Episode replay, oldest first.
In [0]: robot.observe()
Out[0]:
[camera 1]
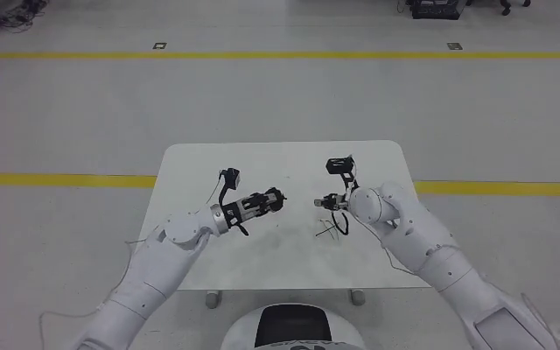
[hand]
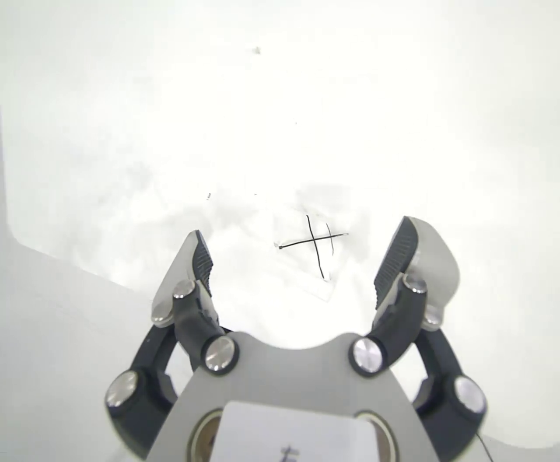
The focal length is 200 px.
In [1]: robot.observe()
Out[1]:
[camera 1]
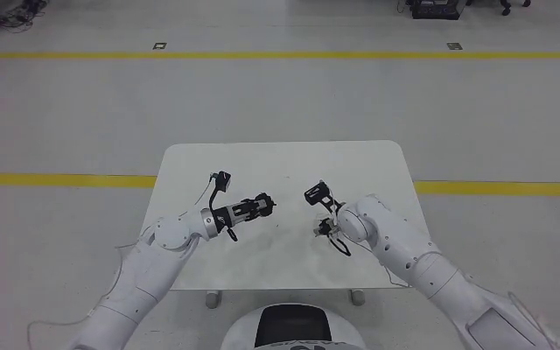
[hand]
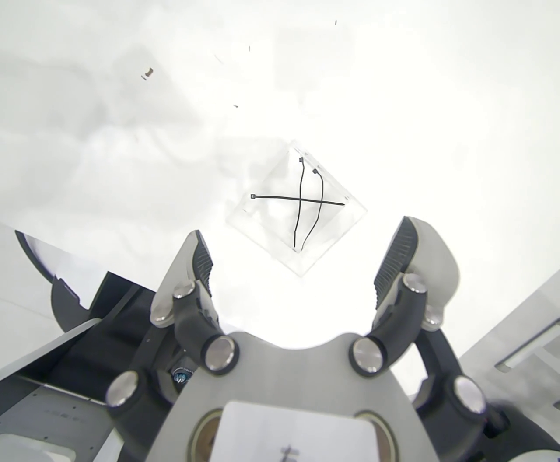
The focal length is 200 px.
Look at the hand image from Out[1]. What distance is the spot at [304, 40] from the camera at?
It's 17.1 cm away.

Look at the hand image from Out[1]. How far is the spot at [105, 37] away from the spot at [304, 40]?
Roughly 17.0 cm in a straight line.

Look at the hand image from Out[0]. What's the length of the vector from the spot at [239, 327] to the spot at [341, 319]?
Approximately 16.9 cm.

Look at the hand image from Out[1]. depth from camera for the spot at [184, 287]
Looks like 8.1 cm.

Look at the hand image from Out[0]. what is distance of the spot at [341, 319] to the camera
About 27.7 cm.

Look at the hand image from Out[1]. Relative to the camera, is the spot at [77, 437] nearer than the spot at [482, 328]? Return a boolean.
false

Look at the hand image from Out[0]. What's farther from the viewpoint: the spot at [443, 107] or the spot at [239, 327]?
The spot at [239, 327] is further.

